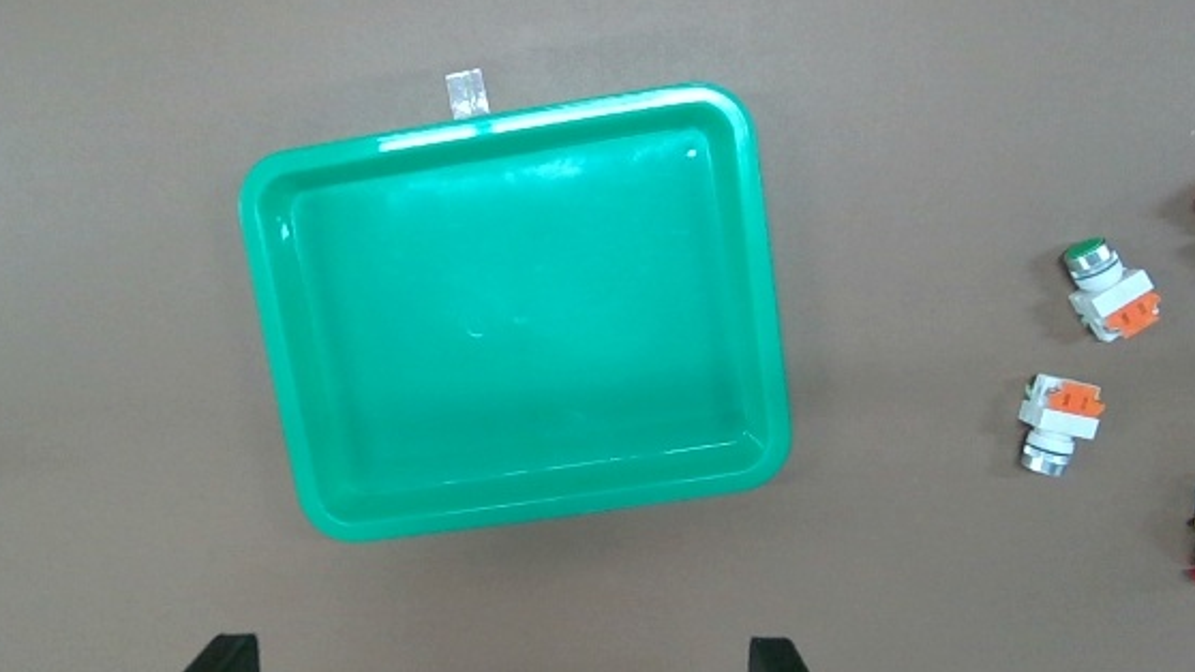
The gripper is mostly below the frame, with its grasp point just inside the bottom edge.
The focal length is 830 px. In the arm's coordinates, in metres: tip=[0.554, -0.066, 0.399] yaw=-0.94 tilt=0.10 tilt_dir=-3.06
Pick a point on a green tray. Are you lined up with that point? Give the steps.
Green tray: pixel (510, 313)
Going straight down, the gripper lands at: (575, 331)
Gap right in the picture: about -0.044 m
Gap up in the picture: about 0.013 m
Picture right, in the arm's axes = (cos(yaw), sin(yaw)) = (cos(-0.94), sin(-0.94)) = (0.590, -0.808)
Picture up, in the arm's axes = (-sin(yaw), cos(yaw)) = (0.808, 0.590)
Move = gap right * picture right + gap up * picture up = -0.044 * (0.590, -0.808) + 0.013 * (0.808, 0.590) = (-0.015, 0.043) m
New position = tip + move = (0.554, -0.066) + (-0.015, 0.043) = (0.539, -0.023) m
Distance to move = sqrt((-0.015)^2 + 0.043^2) = 0.046 m
Lined up (within 0.02 m)? 0.046 >= 0.02, so no
